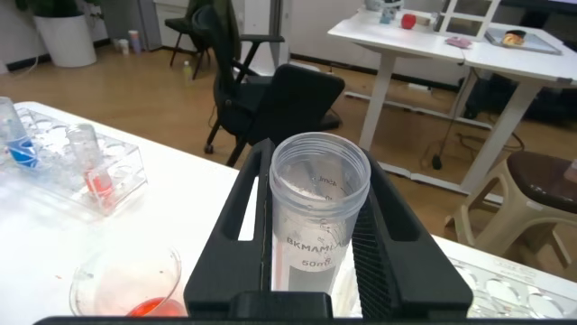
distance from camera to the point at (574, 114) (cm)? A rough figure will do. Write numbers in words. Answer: two hundred thirty-five centimetres
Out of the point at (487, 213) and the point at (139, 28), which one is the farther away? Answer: the point at (139, 28)
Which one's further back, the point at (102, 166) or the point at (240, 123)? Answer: the point at (240, 123)
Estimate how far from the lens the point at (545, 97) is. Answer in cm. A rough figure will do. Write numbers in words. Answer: two hundred forty-one centimetres
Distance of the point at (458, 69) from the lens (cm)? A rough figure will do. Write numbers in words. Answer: two hundred seventy-five centimetres
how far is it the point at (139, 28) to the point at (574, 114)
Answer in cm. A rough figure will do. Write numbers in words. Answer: three hundred ninety-seven centimetres
